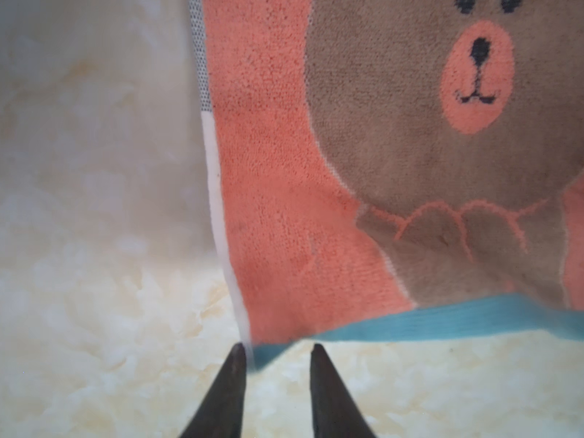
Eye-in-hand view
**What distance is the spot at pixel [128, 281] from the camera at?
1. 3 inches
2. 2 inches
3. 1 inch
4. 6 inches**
4.

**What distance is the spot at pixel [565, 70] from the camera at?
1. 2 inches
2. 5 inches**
2.

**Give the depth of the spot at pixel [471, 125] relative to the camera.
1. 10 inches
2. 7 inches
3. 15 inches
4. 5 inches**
4.

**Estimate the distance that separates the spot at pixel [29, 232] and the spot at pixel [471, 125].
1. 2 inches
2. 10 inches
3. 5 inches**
2.

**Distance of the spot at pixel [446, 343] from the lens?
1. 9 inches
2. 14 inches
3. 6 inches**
3.

